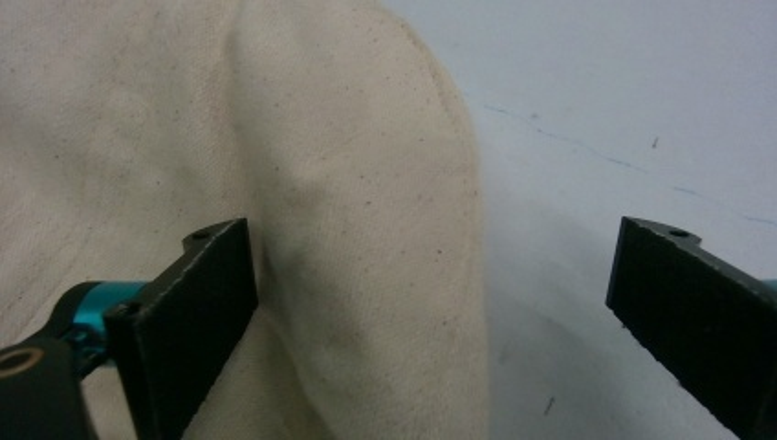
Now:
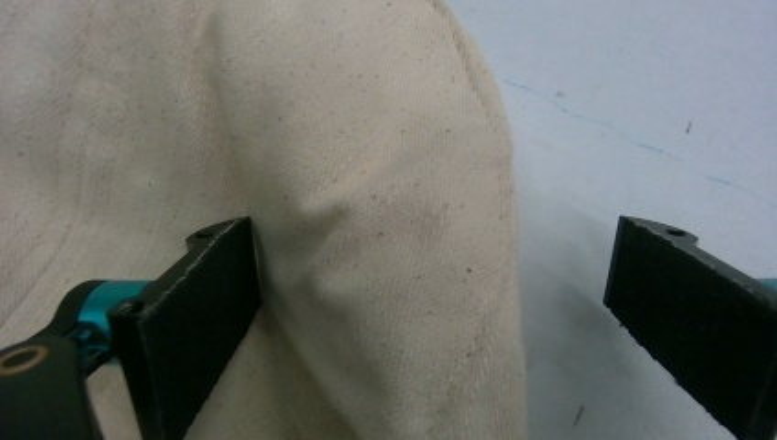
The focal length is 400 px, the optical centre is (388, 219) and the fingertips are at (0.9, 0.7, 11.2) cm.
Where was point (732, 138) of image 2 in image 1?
[696, 152]
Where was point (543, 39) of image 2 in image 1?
[519, 68]
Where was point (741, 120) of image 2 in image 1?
[704, 135]
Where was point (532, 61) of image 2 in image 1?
[509, 88]
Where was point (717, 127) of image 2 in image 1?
[682, 142]
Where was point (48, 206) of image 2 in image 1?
[75, 209]
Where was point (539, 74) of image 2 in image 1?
[516, 99]
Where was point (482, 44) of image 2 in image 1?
[459, 75]
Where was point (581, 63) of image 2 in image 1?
[554, 88]
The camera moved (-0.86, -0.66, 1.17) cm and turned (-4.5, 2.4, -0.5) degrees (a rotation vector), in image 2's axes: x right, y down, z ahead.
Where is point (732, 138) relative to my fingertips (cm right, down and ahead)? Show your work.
Match in image 1: (696, 152)
Lens distortion: small
With the camera's turn undone = (696, 152) rotated by (4.5, -2.4, 0.5) degrees = (675, 124)
Shift in x = 675 − 732 = -57 px
Pixels from centre = 675 − 388 = 287 px
Depth = (focal length × move right − pixels from centre × move ahead) ÷ shift = (400 × (-0.86) − 287 × 1.17) ÷ (-57) = (-344 − 335.79) ÷ (-57) = -679.79 ÷ (-57) = 11.9 cm
Right of the camera = (x − centre x) × depth ÷ focal length = (732 − 388) × 11.9 ÷ 400 = 10.2 cm
Down from the camera = (y − centre y) × depth ÷ focal length = (138 − 219) × 11.9 ÷ 400 = -2.4 cm
From the fingertips = (right, down, depth) − fingertips = (10.2, -2.4, 11.9) − (0.9, 0.7, 11.2) = (9.3, -3.1, 0.7) cm
Would closing now pinch that exact spot? no
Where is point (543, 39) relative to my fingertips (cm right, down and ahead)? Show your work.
Match in image 1: (519, 68)
Lens distortion: small
With the camera's turn undone = (519, 68) rotated by (4.5, -2.4, 0.5) degrees = (506, 34)
Shift in x = 506 − 543 = -37 px
Pixels from centre = 506 − 388 = 118 px
Depth = (focal length × move right − pixels from centre × move ahead) ÷ shift = (400 × (-0.86) − 118 × 1.17) ÷ (-37) = (-344 − 138.06) ÷ (-37) = -482.06 ÷ (-37) = 13.0 cm
Right of the camera = (x − centre x) × depth ÷ focal length = (543 − 388) × 13.0 ÷ 400 = 5.0 cm
Down from the camera = (y − centre y) × depth ÷ focal length = (39 − 219) × 13.0 ÷ 400 = -5.8 cm
From the fingertips = (right, down, depth) − fingertips = (5.0, -5.8, 13.0) − (0.9, 0.7, 11.2) = (4.1, -6.5, 1.8) cm
Would closing now pinch that exact spot? no
